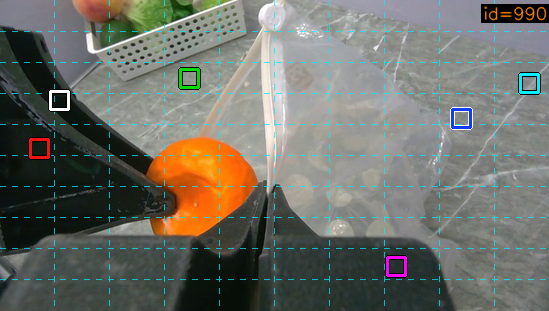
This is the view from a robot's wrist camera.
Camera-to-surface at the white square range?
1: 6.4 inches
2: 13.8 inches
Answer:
1: 6.4 inches
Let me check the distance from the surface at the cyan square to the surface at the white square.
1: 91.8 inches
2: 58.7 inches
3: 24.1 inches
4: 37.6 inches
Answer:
3: 24.1 inches
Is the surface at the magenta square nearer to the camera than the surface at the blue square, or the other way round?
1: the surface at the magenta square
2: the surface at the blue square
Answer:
1: the surface at the magenta square
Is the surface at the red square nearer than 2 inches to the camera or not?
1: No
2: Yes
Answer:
1: No
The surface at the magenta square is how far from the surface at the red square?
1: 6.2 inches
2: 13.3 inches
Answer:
1: 6.2 inches
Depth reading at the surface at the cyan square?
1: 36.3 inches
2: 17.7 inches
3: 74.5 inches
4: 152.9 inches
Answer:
2: 17.7 inches
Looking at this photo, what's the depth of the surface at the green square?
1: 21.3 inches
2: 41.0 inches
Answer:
1: 21.3 inches
